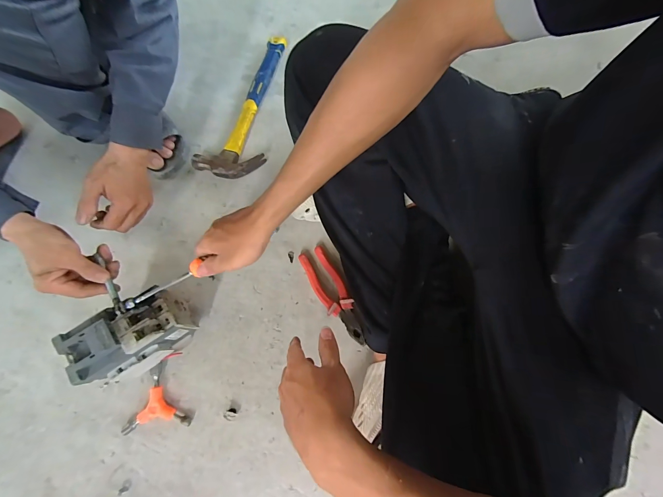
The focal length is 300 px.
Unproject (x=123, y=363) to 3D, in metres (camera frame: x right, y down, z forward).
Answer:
(-0.285, 0.158, 0.414)

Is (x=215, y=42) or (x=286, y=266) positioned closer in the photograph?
(x=286, y=266)

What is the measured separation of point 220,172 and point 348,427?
0.481m

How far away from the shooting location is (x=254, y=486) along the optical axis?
463 mm

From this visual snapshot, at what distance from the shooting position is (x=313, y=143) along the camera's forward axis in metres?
0.301

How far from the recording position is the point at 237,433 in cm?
47.9

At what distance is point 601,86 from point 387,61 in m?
0.164

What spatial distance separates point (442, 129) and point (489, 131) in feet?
0.198

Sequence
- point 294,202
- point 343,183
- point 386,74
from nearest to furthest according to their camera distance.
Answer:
1. point 386,74
2. point 294,202
3. point 343,183

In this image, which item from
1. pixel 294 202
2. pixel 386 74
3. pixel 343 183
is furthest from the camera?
pixel 343 183

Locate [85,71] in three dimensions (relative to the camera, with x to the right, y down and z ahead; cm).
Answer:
(-32.1, -23.2, 39.4)

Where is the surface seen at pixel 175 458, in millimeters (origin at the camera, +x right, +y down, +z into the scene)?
(-246, 329, 473)

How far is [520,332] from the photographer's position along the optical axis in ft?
1.050

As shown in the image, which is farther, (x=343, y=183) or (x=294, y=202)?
(x=343, y=183)

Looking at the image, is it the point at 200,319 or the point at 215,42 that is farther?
the point at 215,42

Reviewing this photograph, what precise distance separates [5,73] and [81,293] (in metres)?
0.264

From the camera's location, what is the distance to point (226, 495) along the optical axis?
0.458 metres

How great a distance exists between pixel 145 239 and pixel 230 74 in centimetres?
39.0

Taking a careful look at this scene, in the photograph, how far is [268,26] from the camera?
2.204ft

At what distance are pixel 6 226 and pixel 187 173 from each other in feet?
0.885

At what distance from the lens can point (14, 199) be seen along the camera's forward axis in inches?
17.07

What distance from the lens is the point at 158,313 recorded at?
42.7 cm

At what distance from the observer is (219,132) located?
23.98 inches
